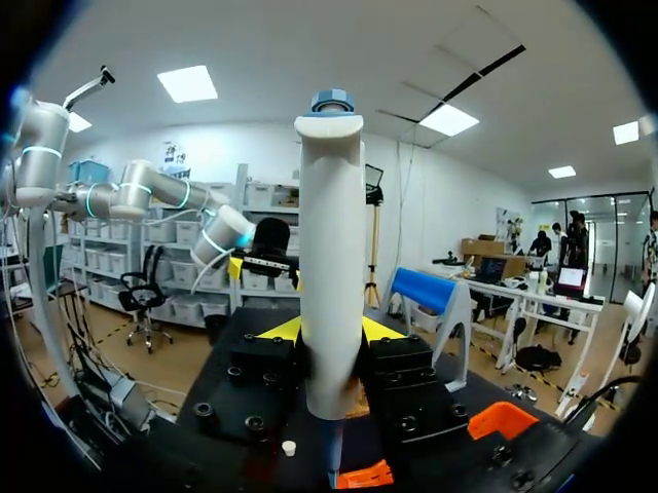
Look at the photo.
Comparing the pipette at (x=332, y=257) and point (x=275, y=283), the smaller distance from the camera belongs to the pipette at (x=332, y=257).
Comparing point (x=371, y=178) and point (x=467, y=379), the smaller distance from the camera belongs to point (x=467, y=379).
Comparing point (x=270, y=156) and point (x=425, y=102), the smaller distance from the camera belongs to point (x=425, y=102).
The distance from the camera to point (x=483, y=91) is 139 centimetres.
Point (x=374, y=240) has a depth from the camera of 239 centimetres.
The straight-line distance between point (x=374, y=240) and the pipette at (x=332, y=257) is 236 centimetres.
